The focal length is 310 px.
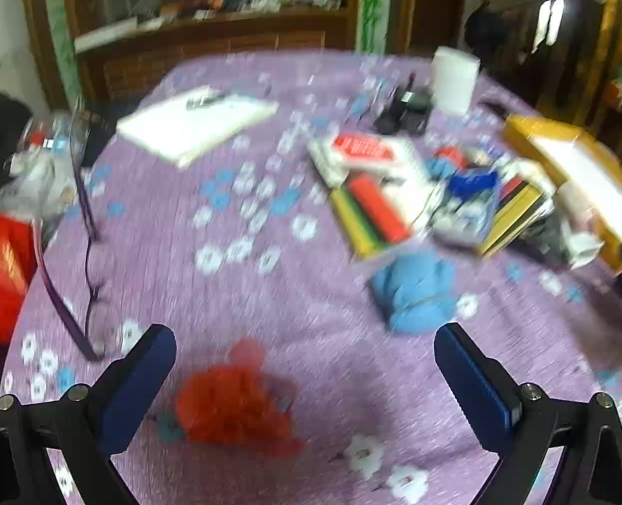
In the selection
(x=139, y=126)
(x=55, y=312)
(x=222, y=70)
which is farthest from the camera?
(x=222, y=70)

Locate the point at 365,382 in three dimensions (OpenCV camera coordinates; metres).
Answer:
(0.034, 0.081, 0.177)

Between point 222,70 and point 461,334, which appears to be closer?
point 461,334

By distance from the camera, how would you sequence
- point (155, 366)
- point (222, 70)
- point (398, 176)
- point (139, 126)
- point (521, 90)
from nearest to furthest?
point (155, 366) < point (398, 176) < point (139, 126) < point (222, 70) < point (521, 90)

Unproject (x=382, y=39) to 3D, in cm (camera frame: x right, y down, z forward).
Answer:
(35.8, -103.2, 120.9)

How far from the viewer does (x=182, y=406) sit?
150 mm

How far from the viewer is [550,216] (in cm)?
23.7

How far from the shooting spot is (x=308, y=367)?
0.603ft

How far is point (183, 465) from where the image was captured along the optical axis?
0.440 feet

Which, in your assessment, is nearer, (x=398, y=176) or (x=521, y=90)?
(x=398, y=176)

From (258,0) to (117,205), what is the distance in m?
1.167

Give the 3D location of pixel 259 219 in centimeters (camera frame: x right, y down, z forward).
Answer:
(-4.5, -2.9, 26.8)

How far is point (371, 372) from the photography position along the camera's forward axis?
182mm

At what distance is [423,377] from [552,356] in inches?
4.78

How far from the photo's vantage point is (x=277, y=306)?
213 millimetres

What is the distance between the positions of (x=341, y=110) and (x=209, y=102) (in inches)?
8.34

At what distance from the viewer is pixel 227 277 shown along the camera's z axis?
0.745ft

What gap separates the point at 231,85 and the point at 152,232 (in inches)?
14.75

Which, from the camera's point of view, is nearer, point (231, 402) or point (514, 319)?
point (231, 402)

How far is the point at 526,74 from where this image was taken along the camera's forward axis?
7.088 ft

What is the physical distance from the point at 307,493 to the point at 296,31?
1341 millimetres

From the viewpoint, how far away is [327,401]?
0.554 ft

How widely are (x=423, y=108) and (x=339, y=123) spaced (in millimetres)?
119
